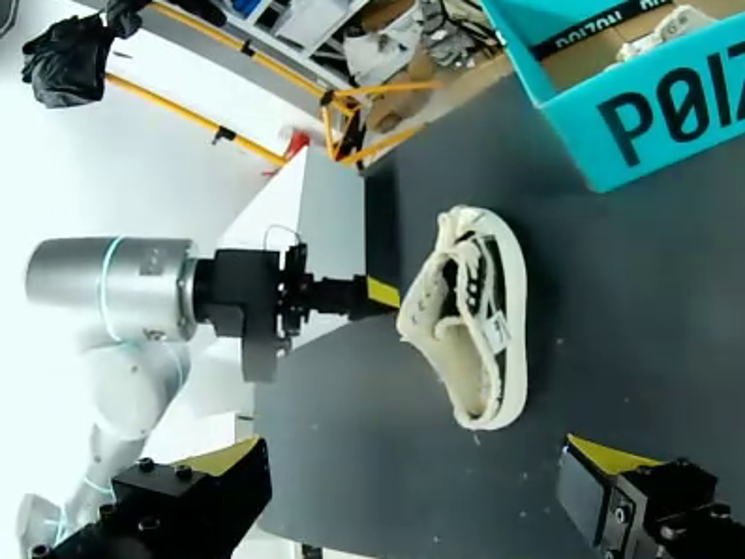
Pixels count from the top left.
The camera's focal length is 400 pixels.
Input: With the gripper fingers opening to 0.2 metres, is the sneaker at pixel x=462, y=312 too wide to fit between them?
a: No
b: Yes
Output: a
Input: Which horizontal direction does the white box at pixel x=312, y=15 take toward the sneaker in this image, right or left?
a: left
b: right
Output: b
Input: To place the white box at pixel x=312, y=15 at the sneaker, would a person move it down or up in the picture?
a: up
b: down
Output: b
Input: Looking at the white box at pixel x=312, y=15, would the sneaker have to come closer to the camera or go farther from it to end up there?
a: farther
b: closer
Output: a
